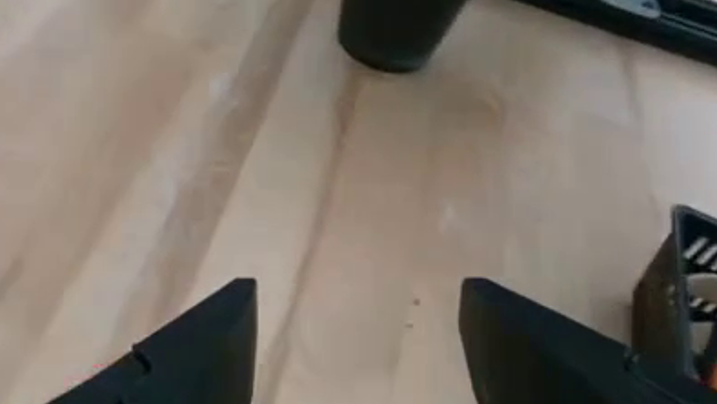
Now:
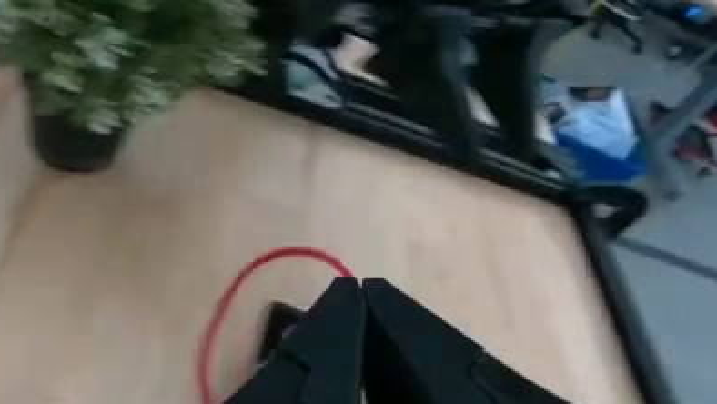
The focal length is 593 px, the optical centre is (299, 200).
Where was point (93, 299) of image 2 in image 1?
[434, 200]
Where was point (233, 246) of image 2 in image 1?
[567, 160]
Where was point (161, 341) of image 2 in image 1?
[513, 252]
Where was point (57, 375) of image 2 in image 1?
[413, 276]
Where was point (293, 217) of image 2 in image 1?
[625, 135]
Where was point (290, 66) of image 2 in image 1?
out of view
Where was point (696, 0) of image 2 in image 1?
out of view
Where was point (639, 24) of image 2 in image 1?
out of view
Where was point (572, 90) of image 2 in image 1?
out of view
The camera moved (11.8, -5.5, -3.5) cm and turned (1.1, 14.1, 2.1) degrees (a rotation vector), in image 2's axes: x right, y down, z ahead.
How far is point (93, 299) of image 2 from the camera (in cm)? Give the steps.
Same point in image 1: (434, 200)
Lens distortion: small
With the camera's turn undone = (434, 200) rotated by (-1.1, -14.1, -2.1) degrees = (286, 209)
Disparity in x = 286 - 93 = 193 px
Pixels from centre = 286 - 299 = -13 px
Depth = (focal length · move right - pixels from centre · move ahead) / disparity = (593 · 11.8 - (-13) · (-3.5)) / 193 = (6997.4 - 45.5) / 193 = 6951.9 / 193 = 36.0 cm
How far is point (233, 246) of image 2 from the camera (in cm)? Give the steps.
Same point in image 1: (567, 160)
Lens distortion: small
With the camera's turn undone = (567, 160) rotated by (-1.1, -14.1, -2.1) degrees = (404, 167)
Disparity in x = 404 - 233 = 171 px
Pixels from centre = 404 - 299 = 105 px
Depth = (focal length · move right - pixels from centre · move ahead) / disparity = (593 · 11.8 - 105 · (-3.5)) / 171 = (6997.4 - (-367.5)) / 171 = 7364.9 / 171 = 43.1 cm
